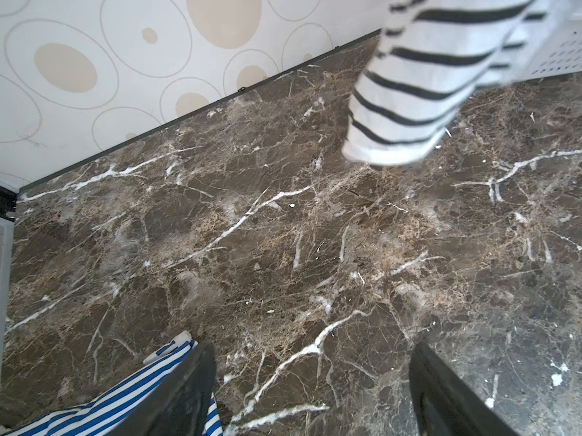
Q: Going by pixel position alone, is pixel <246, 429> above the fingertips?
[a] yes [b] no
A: b
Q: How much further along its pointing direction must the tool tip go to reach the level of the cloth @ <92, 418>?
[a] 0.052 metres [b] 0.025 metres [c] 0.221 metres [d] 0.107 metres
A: a
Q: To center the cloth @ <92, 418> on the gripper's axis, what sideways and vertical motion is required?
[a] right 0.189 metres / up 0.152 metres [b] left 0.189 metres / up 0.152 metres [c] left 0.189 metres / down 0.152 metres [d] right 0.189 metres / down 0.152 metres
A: c
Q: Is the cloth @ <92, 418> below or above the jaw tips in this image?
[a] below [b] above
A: a
